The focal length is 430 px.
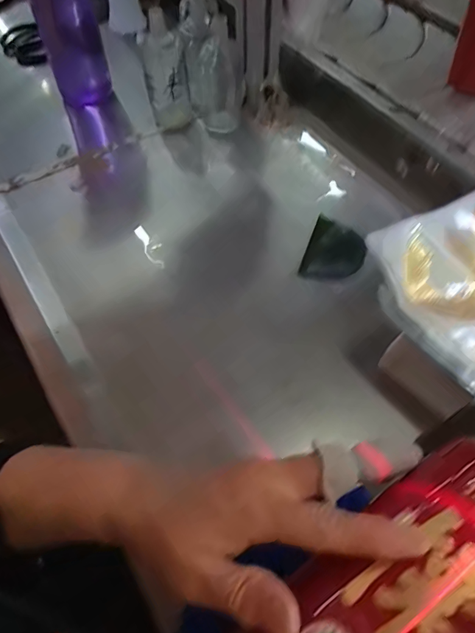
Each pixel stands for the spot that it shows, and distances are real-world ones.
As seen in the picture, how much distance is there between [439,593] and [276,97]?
1.819 feet

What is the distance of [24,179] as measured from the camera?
0.50m

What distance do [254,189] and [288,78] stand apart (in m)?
0.17

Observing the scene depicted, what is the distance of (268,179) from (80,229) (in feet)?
0.98

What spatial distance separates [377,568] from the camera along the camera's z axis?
0.639 feet

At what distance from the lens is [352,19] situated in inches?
25.12

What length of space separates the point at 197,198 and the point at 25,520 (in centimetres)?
52.4

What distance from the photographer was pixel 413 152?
50.6 cm

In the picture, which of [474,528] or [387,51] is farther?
[387,51]

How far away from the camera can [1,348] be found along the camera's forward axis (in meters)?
0.89

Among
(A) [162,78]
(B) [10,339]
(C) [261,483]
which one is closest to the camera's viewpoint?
(C) [261,483]

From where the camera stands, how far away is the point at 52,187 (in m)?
0.53

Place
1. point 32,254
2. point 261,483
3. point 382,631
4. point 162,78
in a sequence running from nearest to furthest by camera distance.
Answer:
1. point 382,631
2. point 261,483
3. point 162,78
4. point 32,254

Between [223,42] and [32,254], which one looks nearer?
[223,42]

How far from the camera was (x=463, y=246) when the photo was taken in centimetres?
36.9

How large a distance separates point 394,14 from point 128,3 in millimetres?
404

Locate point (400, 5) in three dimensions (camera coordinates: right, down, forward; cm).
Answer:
(24.9, -47.5, 65.7)

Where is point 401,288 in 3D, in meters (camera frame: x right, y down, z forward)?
(0.128, -0.022, 0.338)

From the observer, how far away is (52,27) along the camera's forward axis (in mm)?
511

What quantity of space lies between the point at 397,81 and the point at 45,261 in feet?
1.83

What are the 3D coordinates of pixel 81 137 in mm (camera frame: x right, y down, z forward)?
(-218, -249, 601)

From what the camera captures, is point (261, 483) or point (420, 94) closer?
point (261, 483)

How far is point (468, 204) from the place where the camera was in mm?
392
